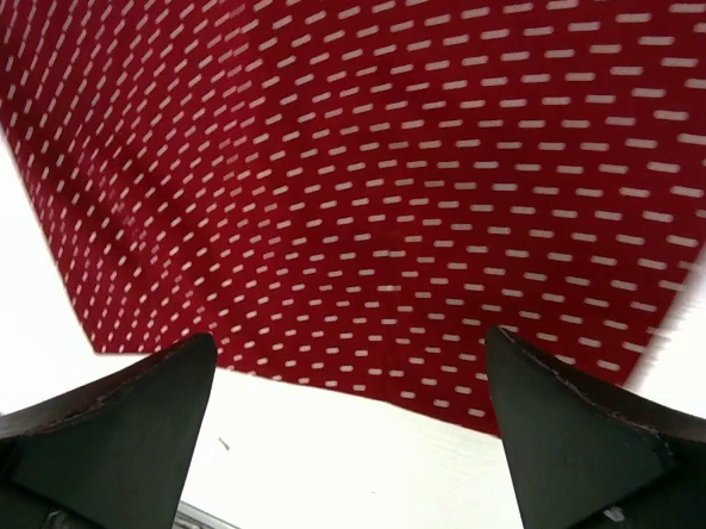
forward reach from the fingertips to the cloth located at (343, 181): 10 cm
